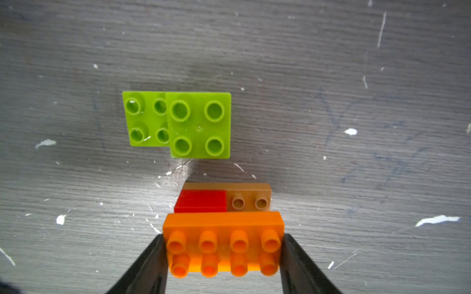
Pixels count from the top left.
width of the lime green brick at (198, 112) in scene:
30 millimetres
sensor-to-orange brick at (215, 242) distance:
79 millimetres
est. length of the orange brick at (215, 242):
55 millimetres
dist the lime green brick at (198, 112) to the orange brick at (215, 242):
58 millimetres
